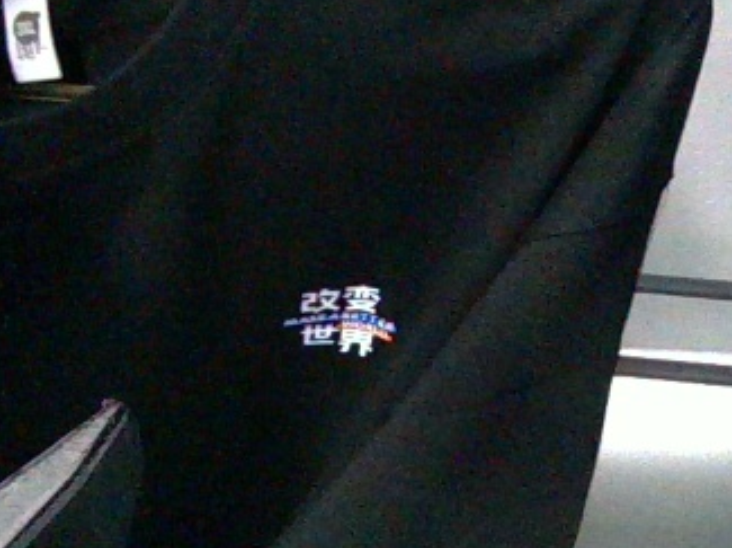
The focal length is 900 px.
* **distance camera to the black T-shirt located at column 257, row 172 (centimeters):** 28
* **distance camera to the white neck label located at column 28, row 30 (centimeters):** 27
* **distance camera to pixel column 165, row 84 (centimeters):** 26
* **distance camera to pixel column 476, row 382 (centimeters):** 29
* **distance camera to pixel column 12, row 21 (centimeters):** 27
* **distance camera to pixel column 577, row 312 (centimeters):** 29
